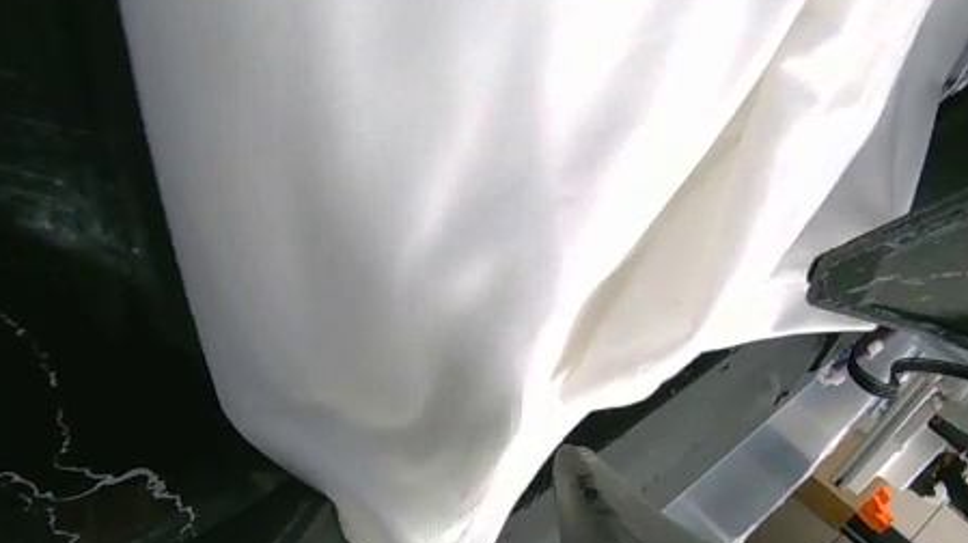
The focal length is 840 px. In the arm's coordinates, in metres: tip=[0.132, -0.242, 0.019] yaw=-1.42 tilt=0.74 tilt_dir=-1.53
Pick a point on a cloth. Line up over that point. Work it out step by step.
Cloth: pixel (518, 117)
Where the gripper would land: (451, 465)
Offset right in the image: about 0.016 m
Offset up in the image: about 0.064 m
Image right, in the arm's axes = (cos(yaw), sin(yaw)) = (cos(-1.42), sin(-1.42)) = (0.150, -0.989)
Image up, in the arm's axes = (-sin(yaw), cos(yaw)) = (0.989, 0.150)
Move = offset right * image right + offset up * image up = 0.016 * (0.150, -0.989) + 0.064 * (0.989, 0.150) = (0.066, -0.006) m
Goal = tip + move = (0.132, -0.242) + (0.066, -0.006) = (0.198, -0.248) m
Length of the move = sqrt(0.066^2 + (-0.006)^2) = 0.066 m
Lined up already (within 0.02 m)? 0.066 >= 0.02, so no
